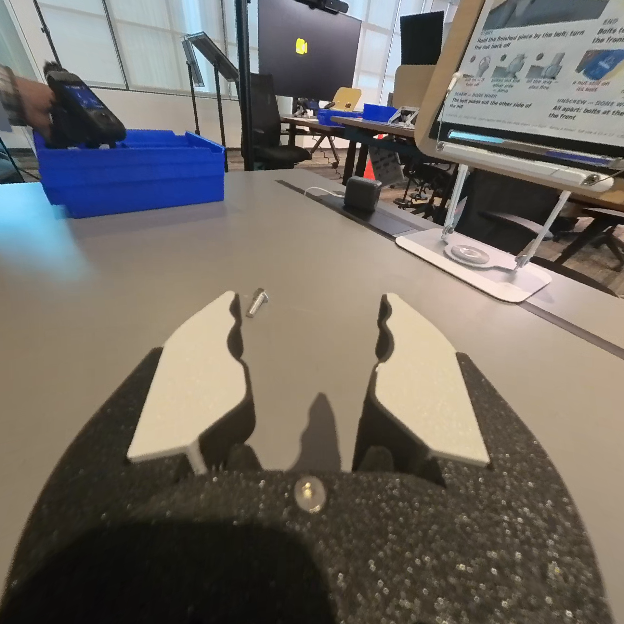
I need the actual distance from the grey table located at (x=304, y=243) to the black cube located at (x=363, y=192), not the on-screen one. Give it in m.
=> Approximately 0.25m
I need the actual distance from point (x=446, y=266) to the silver bolt located at (x=257, y=301), not the on-screen one. Give it in m.
=> Approximately 0.31m
I need the actual distance from the white stand located at (x=473, y=263) to point (x=271, y=16), not the on-screen one. Give it in m.
=> Approximately 4.50m
